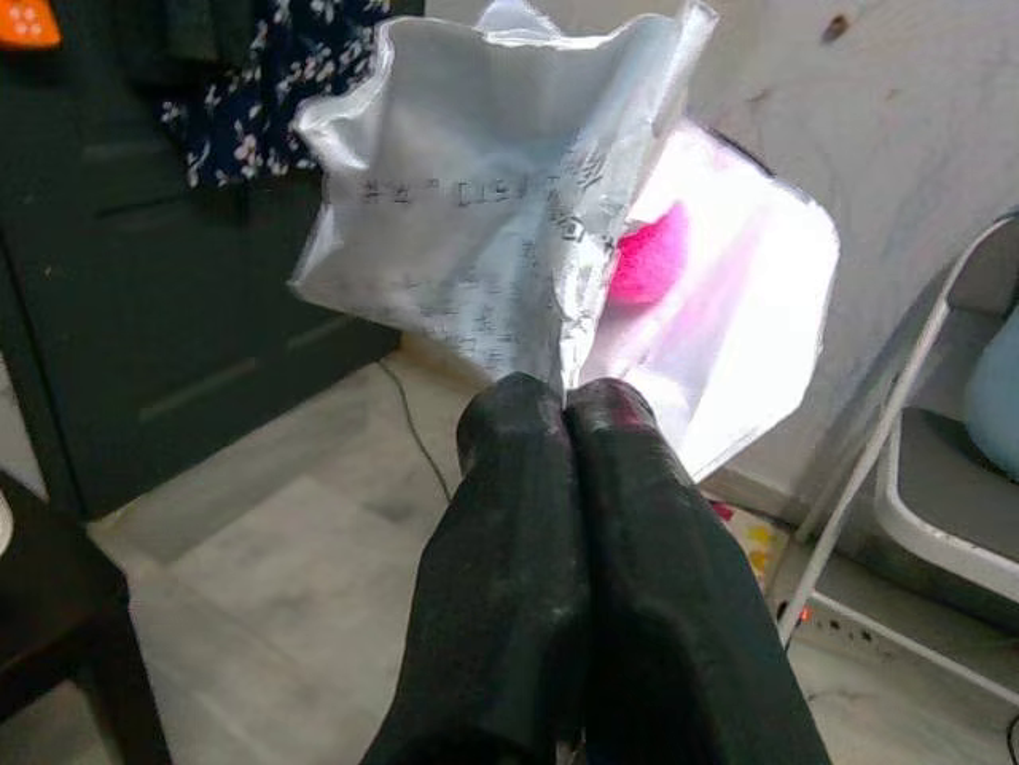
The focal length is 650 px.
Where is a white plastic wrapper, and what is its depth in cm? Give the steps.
Pixel: (486, 160)
Edge pixels: (344, 96), (632, 204)
Size in pixels = √((632 − 344)² + (204 − 96)²) = 308 px
True size ≈ 5.9 cm
Distance from the camera = focal length × true size ÷ size in pixels = 650 × 5.9 ÷ 308 = 12.5 cm
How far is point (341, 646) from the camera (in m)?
0.907
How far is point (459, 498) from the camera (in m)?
0.070
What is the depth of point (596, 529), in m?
0.067
